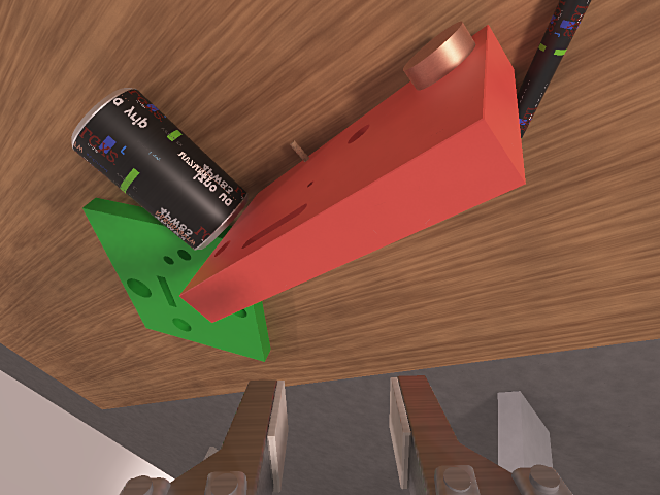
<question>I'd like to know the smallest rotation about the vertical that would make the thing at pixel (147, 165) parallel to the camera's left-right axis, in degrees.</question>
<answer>45 deg</answer>
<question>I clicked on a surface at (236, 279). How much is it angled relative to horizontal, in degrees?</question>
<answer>0 deg</answer>
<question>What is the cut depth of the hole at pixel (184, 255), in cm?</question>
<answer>0.9 centimeters</answer>
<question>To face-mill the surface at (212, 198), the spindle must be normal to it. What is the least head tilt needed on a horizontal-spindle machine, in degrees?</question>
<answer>24 deg</answer>
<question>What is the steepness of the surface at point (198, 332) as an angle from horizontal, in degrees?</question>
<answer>0 deg</answer>
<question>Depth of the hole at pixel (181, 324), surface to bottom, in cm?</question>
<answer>0.9 centimeters</answer>
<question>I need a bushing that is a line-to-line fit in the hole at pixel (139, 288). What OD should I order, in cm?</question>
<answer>3.3 centimeters</answer>
